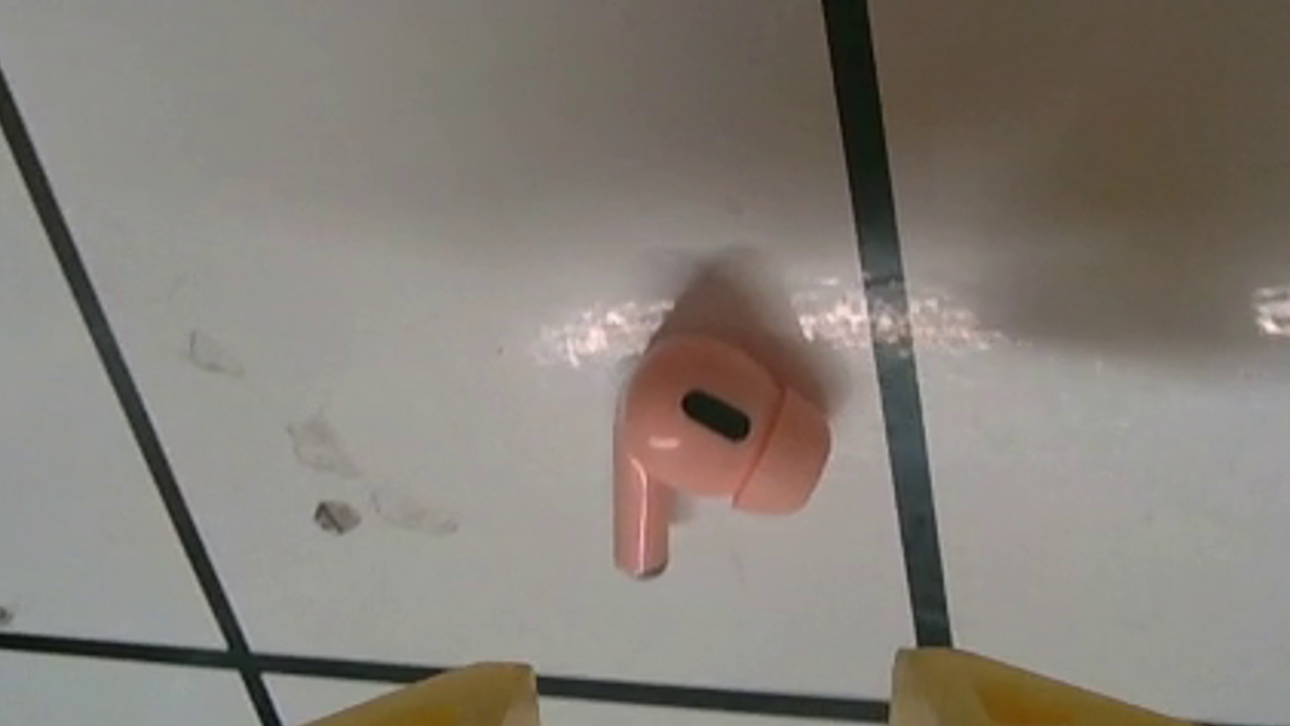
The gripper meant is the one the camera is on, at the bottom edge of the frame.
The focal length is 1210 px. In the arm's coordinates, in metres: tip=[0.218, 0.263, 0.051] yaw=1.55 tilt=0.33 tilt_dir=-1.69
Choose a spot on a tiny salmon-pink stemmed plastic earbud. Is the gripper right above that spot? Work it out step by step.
Tiny salmon-pink stemmed plastic earbud: at (703, 439)
Spot straight below the gripper: (809, 494)
Offset right in the picture ≈ -0.010 m
Offset up in the picture ≈ 0.007 m
Picture right, in the arm's axes = (cos(yaw), sin(yaw)) = (cos(1.55), sin(1.55)) = (0.021, 1.000)
Picture up, in the arm's axes = (-sin(yaw), cos(yaw)) = (-1.000, 0.021)
Move = offset right × picture right + offset up × picture up = -0.010 × (0.021, 1.000) + 0.007 × (-1.000, 0.021) = (-0.007, -0.010) m
New position = tip + move = (0.218, 0.263) + (-0.007, -0.010) = (0.211, 0.253) m
Length of the move = √((-0.007)² + (-0.010)²) = 0.012 m
Lined up (within 0.02 m)? 0.012 < 0.02, so yes
